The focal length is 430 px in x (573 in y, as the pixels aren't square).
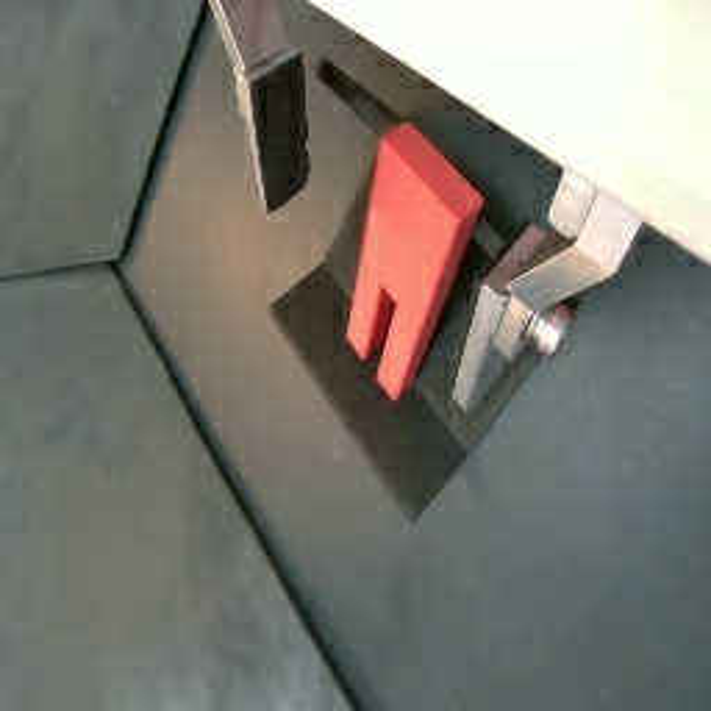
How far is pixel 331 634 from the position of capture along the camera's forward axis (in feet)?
0.958

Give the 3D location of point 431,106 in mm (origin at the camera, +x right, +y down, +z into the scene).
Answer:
(45, -99, 229)

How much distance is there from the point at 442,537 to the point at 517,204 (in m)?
0.139

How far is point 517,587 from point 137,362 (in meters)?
0.307

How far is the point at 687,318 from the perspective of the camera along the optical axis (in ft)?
0.585

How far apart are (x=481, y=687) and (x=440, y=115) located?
0.769 feet

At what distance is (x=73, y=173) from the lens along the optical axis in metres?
0.347

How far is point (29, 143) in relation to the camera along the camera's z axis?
33.5cm

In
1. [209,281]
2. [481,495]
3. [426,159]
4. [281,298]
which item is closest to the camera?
[426,159]

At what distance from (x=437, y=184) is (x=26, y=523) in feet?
1.109

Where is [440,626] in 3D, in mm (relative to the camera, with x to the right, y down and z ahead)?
(53, 117, 249)

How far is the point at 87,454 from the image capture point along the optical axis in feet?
1.080

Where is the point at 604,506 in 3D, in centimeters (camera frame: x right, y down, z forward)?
(11.9, 5.3, 19.9)

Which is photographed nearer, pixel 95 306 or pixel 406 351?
pixel 406 351

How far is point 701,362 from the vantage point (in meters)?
0.177

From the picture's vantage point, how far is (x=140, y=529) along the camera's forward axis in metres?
0.311

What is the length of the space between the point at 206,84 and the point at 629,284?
288 mm

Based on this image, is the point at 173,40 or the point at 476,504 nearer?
the point at 476,504

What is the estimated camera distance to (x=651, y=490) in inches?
7.45

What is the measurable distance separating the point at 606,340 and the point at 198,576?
27.3cm

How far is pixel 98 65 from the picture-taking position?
1.034 ft

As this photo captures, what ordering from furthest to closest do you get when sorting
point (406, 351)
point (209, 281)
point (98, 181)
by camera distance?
point (98, 181) → point (209, 281) → point (406, 351)

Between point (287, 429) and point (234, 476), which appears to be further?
point (234, 476)
